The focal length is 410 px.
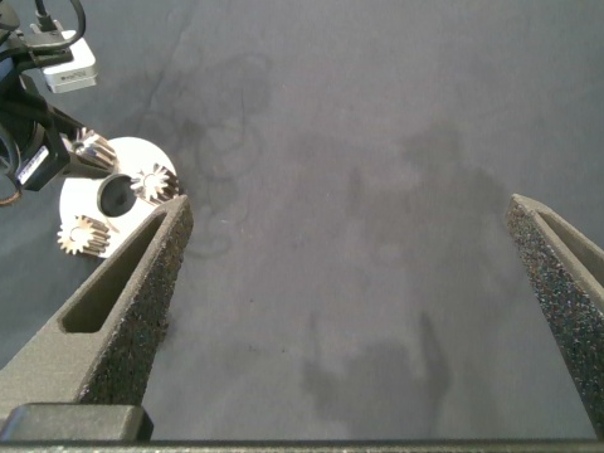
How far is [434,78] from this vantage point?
0.43 m

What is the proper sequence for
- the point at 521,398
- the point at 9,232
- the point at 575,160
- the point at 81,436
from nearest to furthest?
the point at 81,436
the point at 521,398
the point at 575,160
the point at 9,232

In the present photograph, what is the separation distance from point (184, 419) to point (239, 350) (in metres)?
0.08

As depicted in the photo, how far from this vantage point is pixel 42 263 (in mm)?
464

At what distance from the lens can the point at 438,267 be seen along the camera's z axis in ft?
1.28

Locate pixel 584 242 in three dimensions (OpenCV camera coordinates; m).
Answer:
(0.070, 0.004, 0.099)

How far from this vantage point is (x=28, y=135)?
0.33 meters

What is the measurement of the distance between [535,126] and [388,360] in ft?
0.90

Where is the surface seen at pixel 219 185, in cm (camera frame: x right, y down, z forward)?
(-9.0, -4.5, 44.8)

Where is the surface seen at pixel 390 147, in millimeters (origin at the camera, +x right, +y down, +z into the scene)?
(93, -82, 425)

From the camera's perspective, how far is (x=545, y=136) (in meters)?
0.40

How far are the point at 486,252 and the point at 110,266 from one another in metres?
0.36

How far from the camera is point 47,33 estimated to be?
0.33m

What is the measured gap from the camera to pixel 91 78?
1.174 ft

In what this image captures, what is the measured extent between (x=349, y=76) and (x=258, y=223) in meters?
0.19

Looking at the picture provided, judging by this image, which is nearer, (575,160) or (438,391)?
(438,391)

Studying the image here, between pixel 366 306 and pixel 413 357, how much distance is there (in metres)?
0.06

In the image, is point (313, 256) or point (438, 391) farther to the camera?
point (313, 256)

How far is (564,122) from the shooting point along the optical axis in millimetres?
400

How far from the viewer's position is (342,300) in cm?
39.8

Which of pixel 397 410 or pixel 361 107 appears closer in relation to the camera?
pixel 397 410

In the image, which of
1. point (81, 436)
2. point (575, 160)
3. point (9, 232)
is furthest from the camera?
point (9, 232)

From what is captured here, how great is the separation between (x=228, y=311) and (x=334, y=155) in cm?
19.5
